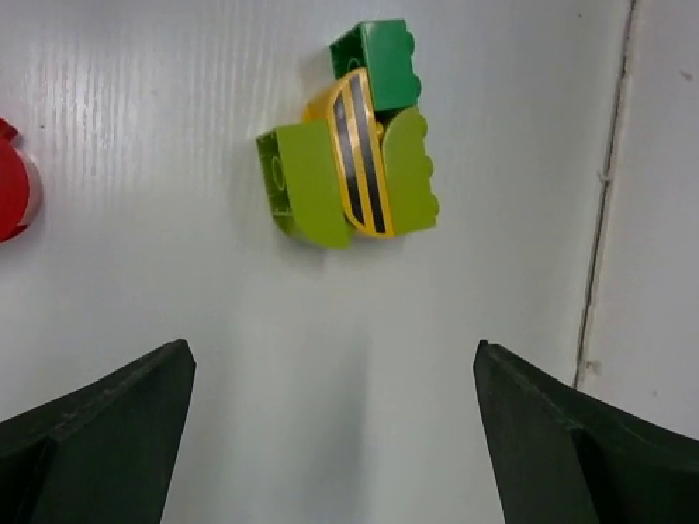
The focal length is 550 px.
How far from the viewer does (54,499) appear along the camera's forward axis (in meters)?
0.08

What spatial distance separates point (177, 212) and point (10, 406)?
92mm

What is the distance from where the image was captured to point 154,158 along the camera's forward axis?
20.8 cm

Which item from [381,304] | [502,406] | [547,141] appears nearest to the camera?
[502,406]

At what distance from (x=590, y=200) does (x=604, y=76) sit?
2.50 inches

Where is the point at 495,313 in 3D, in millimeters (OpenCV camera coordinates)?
(73, 26, 274)

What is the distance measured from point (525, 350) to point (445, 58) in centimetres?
14.9

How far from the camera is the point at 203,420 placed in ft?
0.73

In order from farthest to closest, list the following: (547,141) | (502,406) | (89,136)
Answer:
1. (547,141)
2. (89,136)
3. (502,406)

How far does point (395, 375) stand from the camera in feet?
0.84

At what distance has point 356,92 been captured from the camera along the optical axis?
203mm

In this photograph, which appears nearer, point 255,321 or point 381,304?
point 255,321

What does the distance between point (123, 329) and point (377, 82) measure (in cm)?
13.3

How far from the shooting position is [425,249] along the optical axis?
25.5 centimetres

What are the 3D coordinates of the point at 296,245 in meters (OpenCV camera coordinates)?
(-0.022, -0.007, 0.232)

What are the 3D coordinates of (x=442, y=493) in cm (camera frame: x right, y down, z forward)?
(4.7, 11.7, 27.2)

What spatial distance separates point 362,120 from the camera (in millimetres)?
205

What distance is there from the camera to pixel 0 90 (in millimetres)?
188

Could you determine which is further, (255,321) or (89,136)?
(255,321)

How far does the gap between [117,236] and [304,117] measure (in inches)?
3.41

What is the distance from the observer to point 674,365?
1.053 feet

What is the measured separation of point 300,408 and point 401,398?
1.96 inches

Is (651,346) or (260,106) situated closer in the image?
(260,106)
